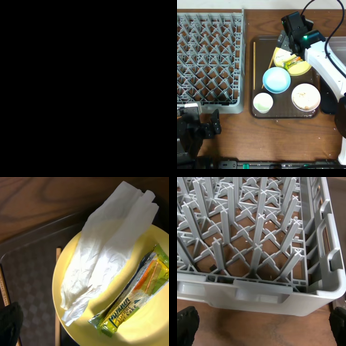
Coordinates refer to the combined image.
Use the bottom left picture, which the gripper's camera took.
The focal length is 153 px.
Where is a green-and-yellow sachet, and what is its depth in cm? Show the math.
Location: (139, 292)
Edges: (99, 330), (168, 256)
Apparent size = sqrt((168 - 99)^2 + (330 - 256)^2) = 101 px
True size ≈ 13.4 cm
Distance = focal length * true size / apparent size = 153 * 13.4 / 101 = 20.3 cm
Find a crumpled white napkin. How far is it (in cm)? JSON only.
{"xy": [102, 257], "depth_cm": 19.8}
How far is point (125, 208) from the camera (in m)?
0.189
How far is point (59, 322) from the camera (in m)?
0.226
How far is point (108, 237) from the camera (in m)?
0.196
